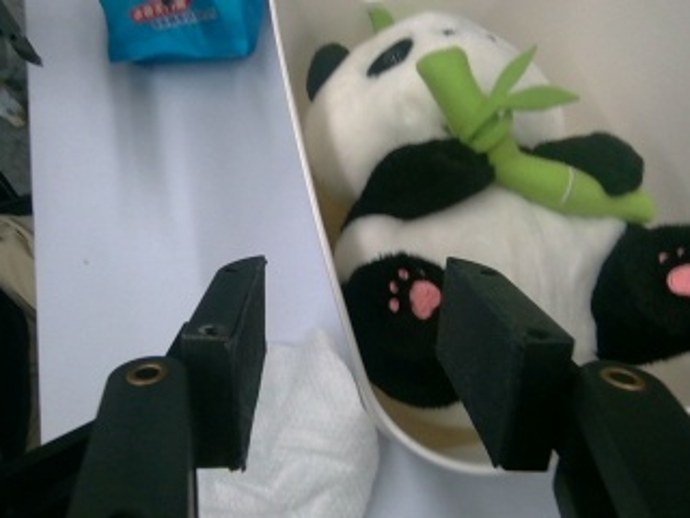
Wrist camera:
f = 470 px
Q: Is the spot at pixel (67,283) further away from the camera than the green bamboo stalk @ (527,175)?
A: yep
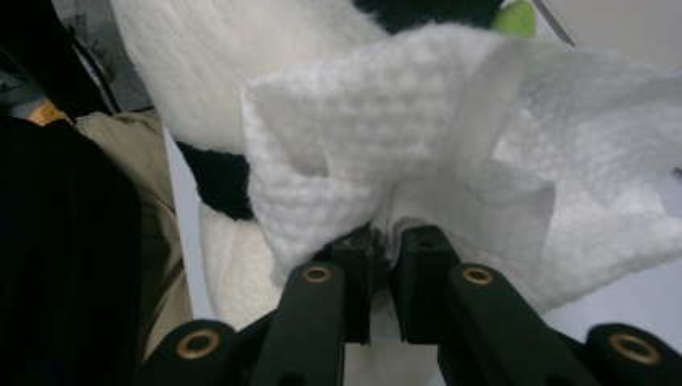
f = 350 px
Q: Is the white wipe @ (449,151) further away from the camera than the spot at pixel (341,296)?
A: yep
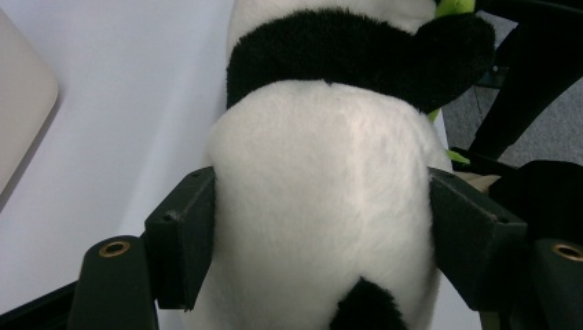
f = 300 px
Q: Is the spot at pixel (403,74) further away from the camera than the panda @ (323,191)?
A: yep
